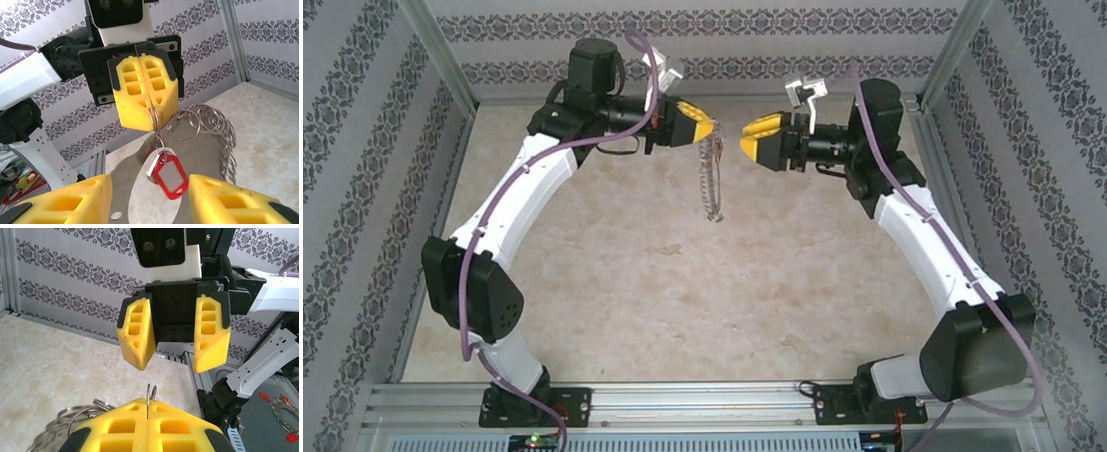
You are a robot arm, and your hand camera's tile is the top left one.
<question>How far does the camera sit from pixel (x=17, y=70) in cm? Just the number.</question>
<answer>29.4</answer>
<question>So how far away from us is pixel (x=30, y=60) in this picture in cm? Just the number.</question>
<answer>27.5</answer>
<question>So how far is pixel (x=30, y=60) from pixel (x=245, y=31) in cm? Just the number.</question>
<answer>74.0</answer>
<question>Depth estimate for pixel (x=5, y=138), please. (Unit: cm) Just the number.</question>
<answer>37.1</answer>
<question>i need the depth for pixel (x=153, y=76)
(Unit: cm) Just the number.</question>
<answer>14.8</answer>
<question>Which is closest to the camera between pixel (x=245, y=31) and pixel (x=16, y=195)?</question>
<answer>pixel (x=245, y=31)</answer>
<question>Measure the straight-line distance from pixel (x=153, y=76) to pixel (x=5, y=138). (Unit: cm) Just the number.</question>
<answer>38.1</answer>
